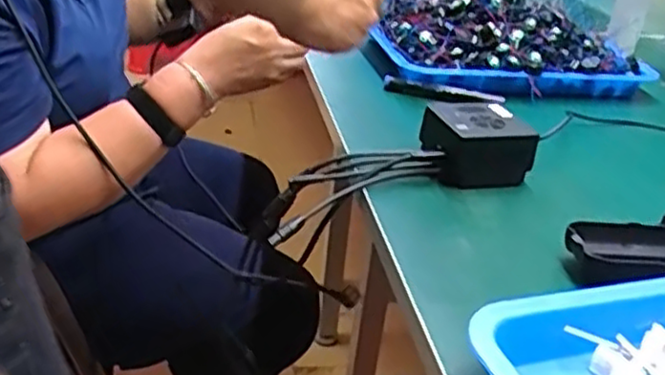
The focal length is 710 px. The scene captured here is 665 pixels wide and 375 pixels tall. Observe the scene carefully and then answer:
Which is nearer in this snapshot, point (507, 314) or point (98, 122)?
point (507, 314)

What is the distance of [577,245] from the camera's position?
1.591 ft

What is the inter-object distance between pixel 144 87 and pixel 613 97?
549 mm

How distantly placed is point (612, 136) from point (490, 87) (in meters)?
0.14

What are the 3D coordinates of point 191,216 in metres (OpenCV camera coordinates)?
(-0.195, 0.040, 0.983)

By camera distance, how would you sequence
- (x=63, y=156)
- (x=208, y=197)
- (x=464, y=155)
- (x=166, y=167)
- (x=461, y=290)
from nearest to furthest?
(x=461, y=290) < (x=464, y=155) < (x=63, y=156) < (x=166, y=167) < (x=208, y=197)

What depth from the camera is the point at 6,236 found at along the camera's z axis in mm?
376

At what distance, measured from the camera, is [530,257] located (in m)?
0.52

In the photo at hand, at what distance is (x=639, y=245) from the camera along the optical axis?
51.8 cm

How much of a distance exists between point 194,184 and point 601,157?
603mm

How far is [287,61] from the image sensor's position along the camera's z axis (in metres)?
0.76

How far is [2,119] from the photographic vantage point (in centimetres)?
66.6

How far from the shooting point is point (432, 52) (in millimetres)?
812

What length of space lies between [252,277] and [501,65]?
14.87 inches

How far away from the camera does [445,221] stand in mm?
554

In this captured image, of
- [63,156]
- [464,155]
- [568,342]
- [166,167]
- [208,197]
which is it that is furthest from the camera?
[208,197]

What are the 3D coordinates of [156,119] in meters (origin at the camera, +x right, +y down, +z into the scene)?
(-0.179, -0.069, 0.721)

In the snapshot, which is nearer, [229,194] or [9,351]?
[9,351]

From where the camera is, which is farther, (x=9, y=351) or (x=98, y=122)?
(x=98, y=122)

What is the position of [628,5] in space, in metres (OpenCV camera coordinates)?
(0.399, -0.246, 0.960)

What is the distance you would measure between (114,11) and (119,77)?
8.1cm

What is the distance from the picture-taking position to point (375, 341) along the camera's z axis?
122.7cm

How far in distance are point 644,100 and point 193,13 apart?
0.62 m
